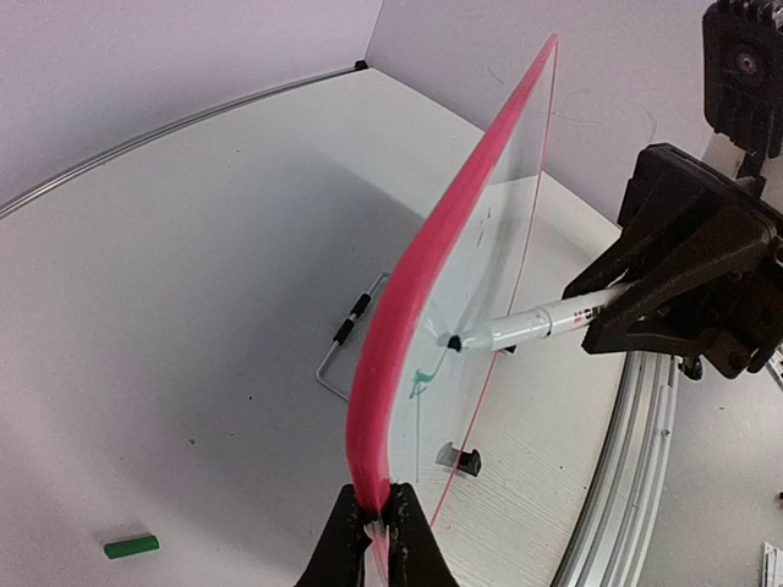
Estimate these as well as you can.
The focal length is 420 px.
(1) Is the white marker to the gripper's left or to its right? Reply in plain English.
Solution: Right for the white marker.
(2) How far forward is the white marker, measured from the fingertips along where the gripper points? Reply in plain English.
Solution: 3.9 cm more.
